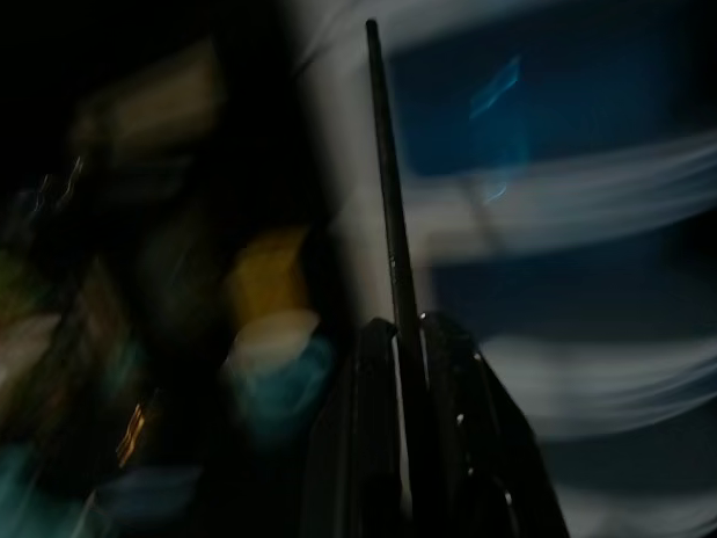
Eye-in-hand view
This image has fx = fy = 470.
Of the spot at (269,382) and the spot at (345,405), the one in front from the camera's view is the spot at (345,405).
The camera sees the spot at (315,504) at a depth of seven centimetres.
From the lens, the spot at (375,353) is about nine centimetres away.
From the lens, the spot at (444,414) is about seven centimetres away.
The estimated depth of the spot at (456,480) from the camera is seven centimetres.
